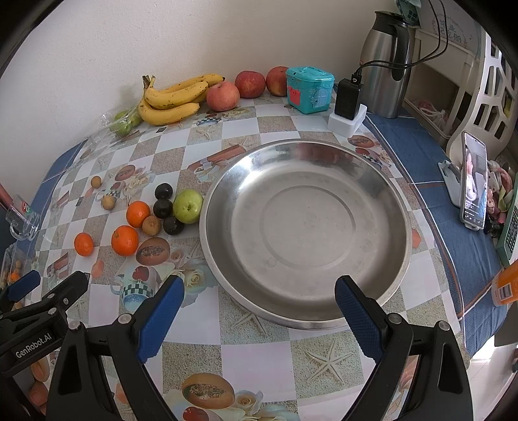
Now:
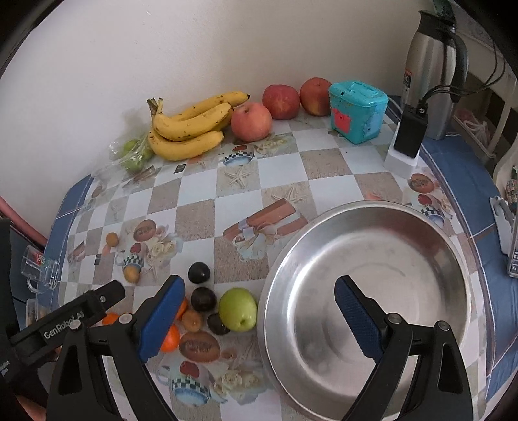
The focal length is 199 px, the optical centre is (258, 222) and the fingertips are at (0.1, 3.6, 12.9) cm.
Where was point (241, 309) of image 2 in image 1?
[189, 197]
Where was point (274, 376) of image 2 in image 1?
[212, 262]
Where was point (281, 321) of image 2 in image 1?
[223, 216]
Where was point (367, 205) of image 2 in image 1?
[300, 141]
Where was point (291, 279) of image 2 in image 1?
[233, 187]
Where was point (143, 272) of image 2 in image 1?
[119, 201]
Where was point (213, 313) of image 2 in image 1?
[168, 216]
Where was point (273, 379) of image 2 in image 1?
[211, 266]
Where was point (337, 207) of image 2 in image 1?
[275, 141]
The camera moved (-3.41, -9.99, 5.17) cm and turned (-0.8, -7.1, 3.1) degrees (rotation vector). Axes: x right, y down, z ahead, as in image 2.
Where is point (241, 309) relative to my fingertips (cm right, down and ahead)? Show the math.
Same point in image 1: (189, 197)
Lens distortion: small
With the camera's turn undone = (189, 197) rotated by (0.8, 7.1, -3.1) degrees = (214, 198)
Disparity in y = 198 - 309 = -111 px
Pixels from centre = 198 - 222 = -24 px
Depth = (focal length · move down - pixels from centre · move ahead) / disparity = (199 · (-9.99) - (-24) · 5.17) / (-111) = (-1988.01 - (-124.08)) / (-111) = -1863.93 / (-111) = 16.8 cm
Right of the camera ≈ -1.5 cm
Down from the camera ≈ 7.8 cm
Offset = (right, down, depth) - fingertips = (-1.5, 7.8, 16.8) - (0.1, 3.6, 12.9) = (-1.6, 4.2, 3.9) cm
Would the fingertips close on that exact spot? no
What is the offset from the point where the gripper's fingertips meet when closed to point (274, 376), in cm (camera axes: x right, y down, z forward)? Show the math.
Same point in image 1: (212, 262)
Lens distortion: too large to triangulate
Depth by eye ≈ 13.1 cm
Right of the camera ≈ 1.4 cm
Down from the camera ≈ 13.0 cm
Offset = (right, down, depth) - fingertips = (1.4, 13.0, 13.1) - (0.1, 3.6, 12.9) = (1.3, 9.4, 0.2) cm
Would the fingertips close on that exact spot? no
